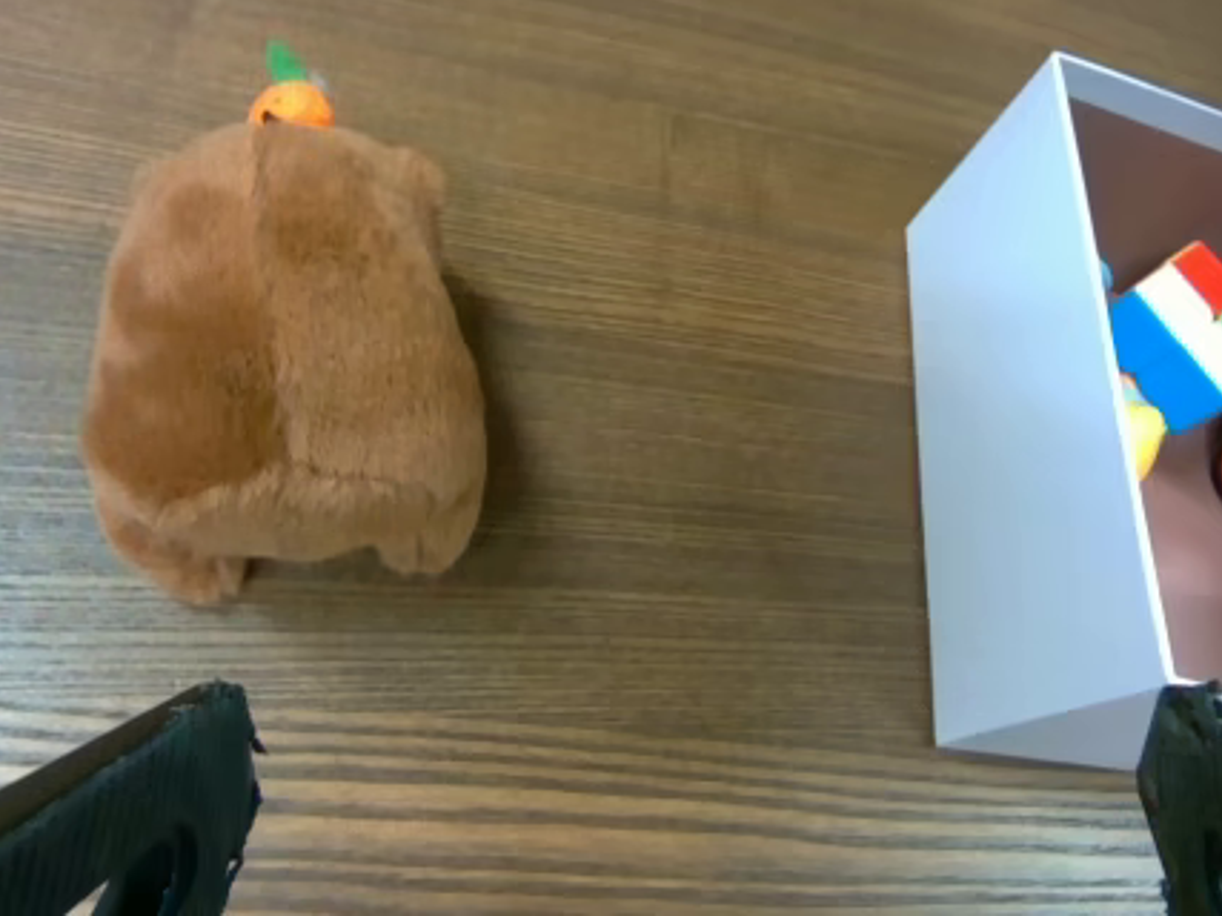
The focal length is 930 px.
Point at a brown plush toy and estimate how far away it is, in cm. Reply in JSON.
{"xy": [284, 419], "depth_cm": 17.2}
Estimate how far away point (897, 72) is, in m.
0.396
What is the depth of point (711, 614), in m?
0.259
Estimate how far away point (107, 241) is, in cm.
25.2
